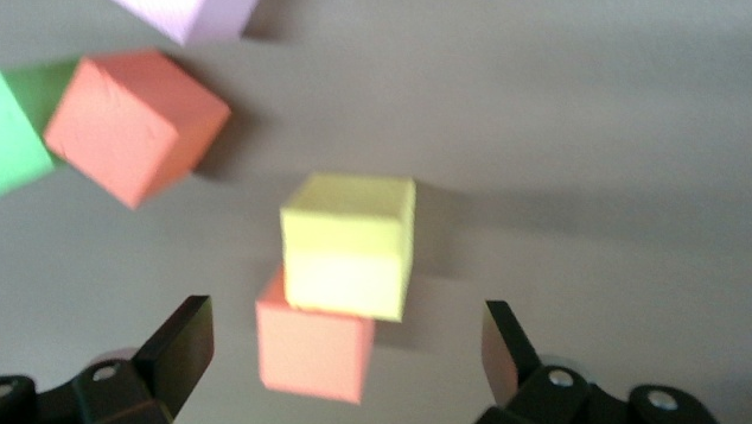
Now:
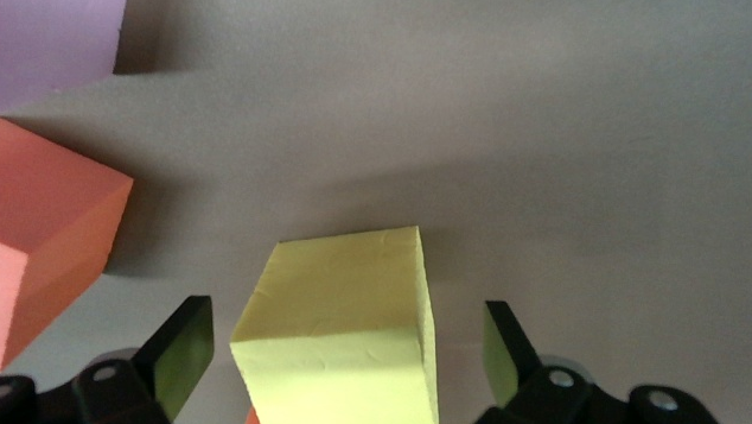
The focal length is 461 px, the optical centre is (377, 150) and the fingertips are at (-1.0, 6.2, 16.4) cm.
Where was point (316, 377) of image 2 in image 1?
[332, 247]
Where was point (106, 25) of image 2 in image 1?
[243, 6]
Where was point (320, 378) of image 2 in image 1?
[334, 249]
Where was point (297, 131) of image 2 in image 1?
[348, 99]
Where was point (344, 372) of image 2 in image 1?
[350, 249]
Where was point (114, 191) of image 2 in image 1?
[218, 111]
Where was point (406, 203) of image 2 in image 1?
[410, 160]
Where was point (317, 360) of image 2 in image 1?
[334, 235]
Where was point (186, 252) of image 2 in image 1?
[252, 169]
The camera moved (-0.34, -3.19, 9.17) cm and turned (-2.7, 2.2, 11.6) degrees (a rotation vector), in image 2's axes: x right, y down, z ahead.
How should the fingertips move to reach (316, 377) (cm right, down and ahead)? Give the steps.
Match in image 1: (332, 247)
Lens distortion: small
Corrected for the turn = (332, 247) rotated by (2.7, -2.2, -11.6) degrees = (333, 234)
Disparity in y = 234 - 377 = -143 px
Pixels from centre = 234 - 150 = 84 px
Depth = (focal length × move down - pixels from centre × move ahead) / disparity = (461 × (-3.19) - 84 × 9.17) / (-143) = (-1470.59 - 770.28) / (-143) = -2240.87 / (-143) = 15.7 cm
Right of the camera = (x - centre x) × depth / focal length = (316 - 377) × 15.7 / 461 = -2.1 cm
Down from the camera = (y - centre y) × depth / focal length = (377 - 150) × 15.7 / 461 = 7.7 cm
From the fingertips = (right, down, depth) - fingertips = (-2.1, 7.7, 15.7) - (-1.0, 6.2, 16.4) = (-1.1, 1.5, -0.7) cm
Would closing now pinch that exact spot? maybe
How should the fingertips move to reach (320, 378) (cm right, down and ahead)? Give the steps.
Match in image 1: (334, 249)
Lens distortion: small
Corrected for the turn = (334, 249) rotated by (2.7, -2.2, -11.6) degrees = (335, 235)
Disparity in y = 235 - 378 = -143 px
Pixels from centre = 235 - 150 = 85 px
Depth = (focal length × move down - pixels from centre × move ahead) / disparity = (461 × (-3.19) - 85 × 9.17) / (-143) = (-1470.59 - 779.45) / (-143) = -2250.04 / (-143) = 15.7 cm
Right of the camera = (x - centre x) × depth / focal length = (320 - 377) × 15.7 / 461 = -1.9 cm
Down from the camera = (y - centre y) × depth / focal length = (378 - 150) × 15.7 / 461 = 7.8 cm
From the fingertips = (right, down, depth) - fingertips = (-1.9, 7.8, 15.7) - (-1.0, 6.2, 16.4) = (-0.9, 1.6, -0.7) cm
Would closing now pinch that exact spot? maybe
